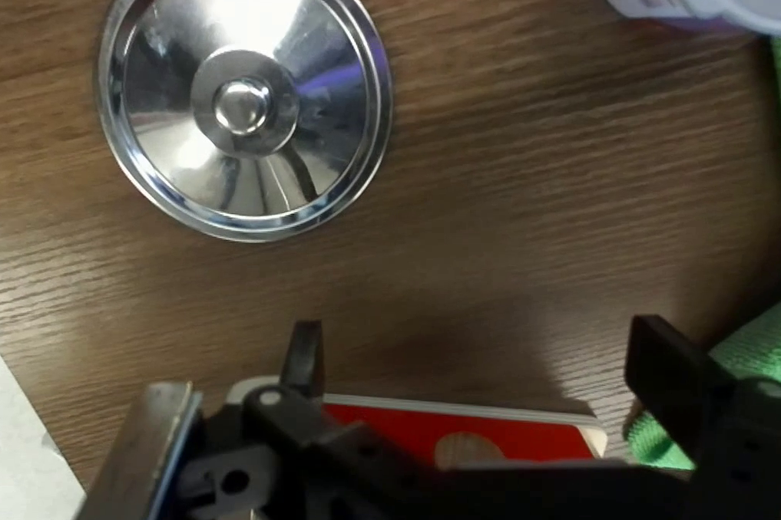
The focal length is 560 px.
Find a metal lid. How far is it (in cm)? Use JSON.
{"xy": [244, 93], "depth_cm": 19.5}
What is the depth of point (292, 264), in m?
0.22
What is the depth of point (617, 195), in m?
0.21
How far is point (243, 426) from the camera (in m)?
0.11
